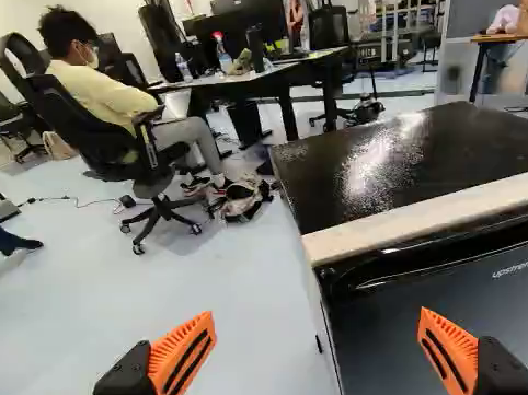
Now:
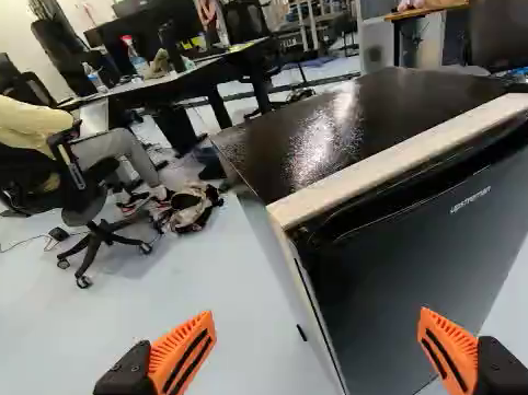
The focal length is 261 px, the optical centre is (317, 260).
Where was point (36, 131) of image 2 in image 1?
[124, 110]
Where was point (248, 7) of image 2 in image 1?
[334, 15]
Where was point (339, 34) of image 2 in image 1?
[420, 48]
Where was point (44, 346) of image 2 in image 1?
[94, 298]
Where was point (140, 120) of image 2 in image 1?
[216, 110]
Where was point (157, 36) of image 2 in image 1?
[244, 36]
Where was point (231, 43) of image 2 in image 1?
[311, 48]
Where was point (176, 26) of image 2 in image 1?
[263, 30]
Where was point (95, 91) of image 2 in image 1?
[182, 79]
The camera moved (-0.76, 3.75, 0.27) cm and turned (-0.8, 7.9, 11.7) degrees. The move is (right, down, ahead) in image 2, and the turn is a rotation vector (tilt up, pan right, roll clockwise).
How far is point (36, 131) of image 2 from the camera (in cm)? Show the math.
In image 1: (124, 110)
Lens distortion: too large to triangulate
Estimated depth ≈ 104.4 cm
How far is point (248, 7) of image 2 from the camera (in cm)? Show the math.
In image 1: (334, 15)
Lens distortion: too large to triangulate
Estimated depth ≈ 208.1 cm
